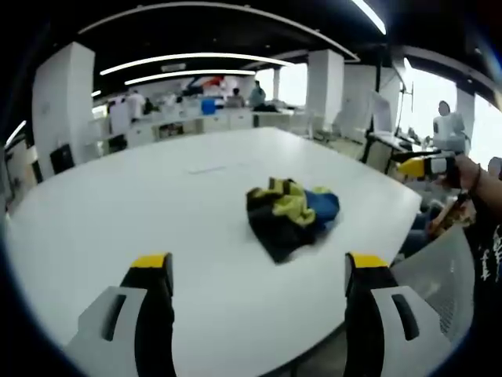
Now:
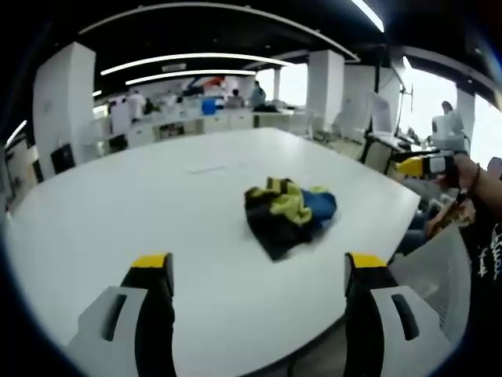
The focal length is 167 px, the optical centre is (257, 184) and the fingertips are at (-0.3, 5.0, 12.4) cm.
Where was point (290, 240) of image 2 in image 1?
[293, 242]
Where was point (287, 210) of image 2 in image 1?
[290, 212]
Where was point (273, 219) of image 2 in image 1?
[275, 220]
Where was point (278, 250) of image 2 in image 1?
[280, 253]
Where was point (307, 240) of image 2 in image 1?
[311, 242]
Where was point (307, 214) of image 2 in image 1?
[311, 215]
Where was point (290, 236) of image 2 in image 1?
[293, 237]
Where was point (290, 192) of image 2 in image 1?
[293, 193]
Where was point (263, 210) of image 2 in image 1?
[265, 211]
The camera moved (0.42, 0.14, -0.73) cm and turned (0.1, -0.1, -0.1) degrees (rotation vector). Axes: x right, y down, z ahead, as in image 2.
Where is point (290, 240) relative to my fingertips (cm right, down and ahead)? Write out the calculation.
Same point in image 1: (293, 242)
Lens distortion: small
Without the rotation = (293, 242) rotated by (-0.1, 0.1, 0.1) degrees = (293, 242)
Shift in x = 293 - 290 = 3 px, too small to triangulate
Estimated depth: about 28.6 cm
Right of the camera: about 6.1 cm
Down from the camera: about 10.1 cm
Offset = (right, down, depth) - fingertips = (6.1, 10.1, 28.6) - (-0.3, 5.0, 12.4) = (6.4, 5.1, 16.2) cm
Between the fingers? no
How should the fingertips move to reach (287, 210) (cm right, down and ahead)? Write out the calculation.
Same point in image 1: (290, 212)
Lens distortion: small
Without the rotation = (290, 212) rotated by (-0.1, 0.1, 0.1) degrees = (290, 212)
Shift in x = 290 - 287 = 3 px, too small to triangulate
Estimated depth: about 31.6 cm
Right of the camera: about 5.8 cm
Down from the camera: about 5.1 cm
Offset = (right, down, depth) - fingertips = (5.8, 5.1, 31.6) - (-0.3, 5.0, 12.4) = (6.1, 0.1, 19.2) cm
Between the fingers? no
